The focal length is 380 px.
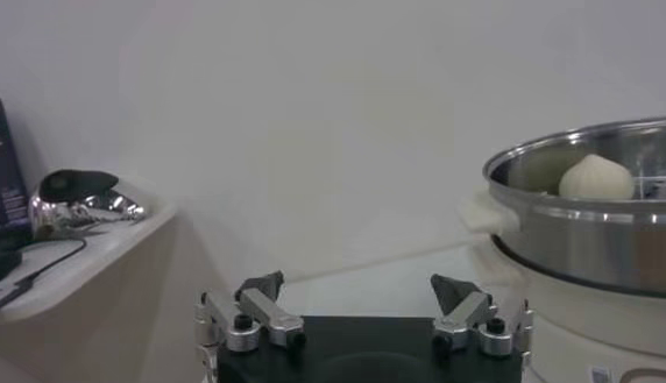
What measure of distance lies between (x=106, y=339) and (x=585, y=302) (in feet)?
2.870

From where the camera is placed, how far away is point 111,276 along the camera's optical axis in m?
0.770

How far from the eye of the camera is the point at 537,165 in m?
0.463

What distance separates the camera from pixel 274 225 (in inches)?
28.86

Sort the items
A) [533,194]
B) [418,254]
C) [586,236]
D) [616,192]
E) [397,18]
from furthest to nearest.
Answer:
1. [418,254]
2. [397,18]
3. [616,192]
4. [533,194]
5. [586,236]

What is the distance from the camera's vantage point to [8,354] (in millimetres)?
828

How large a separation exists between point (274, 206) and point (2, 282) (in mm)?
394

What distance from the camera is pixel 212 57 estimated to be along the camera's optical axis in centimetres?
66.2

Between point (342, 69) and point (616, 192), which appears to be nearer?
point (616, 192)

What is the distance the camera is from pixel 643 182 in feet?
1.447

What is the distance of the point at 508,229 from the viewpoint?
34.2 cm

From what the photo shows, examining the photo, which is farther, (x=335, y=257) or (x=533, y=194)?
(x=335, y=257)

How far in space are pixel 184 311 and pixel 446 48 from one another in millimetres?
711

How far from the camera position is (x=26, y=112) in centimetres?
69.7

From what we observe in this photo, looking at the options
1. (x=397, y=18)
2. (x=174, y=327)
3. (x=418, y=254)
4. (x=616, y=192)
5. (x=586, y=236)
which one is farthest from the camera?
(x=174, y=327)

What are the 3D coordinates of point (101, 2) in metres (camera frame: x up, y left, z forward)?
(0.318, 0.390, 0.647)

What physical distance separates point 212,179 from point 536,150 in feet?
1.760

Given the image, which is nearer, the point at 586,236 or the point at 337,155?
the point at 586,236

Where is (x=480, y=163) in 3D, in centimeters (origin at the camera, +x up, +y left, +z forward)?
(5.1, -27.0, 69.2)

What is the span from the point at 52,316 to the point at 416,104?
840mm

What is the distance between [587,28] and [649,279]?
0.546m

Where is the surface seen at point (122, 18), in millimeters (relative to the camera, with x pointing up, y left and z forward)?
(294, 357, 652)

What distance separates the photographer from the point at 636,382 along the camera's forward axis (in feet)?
0.973
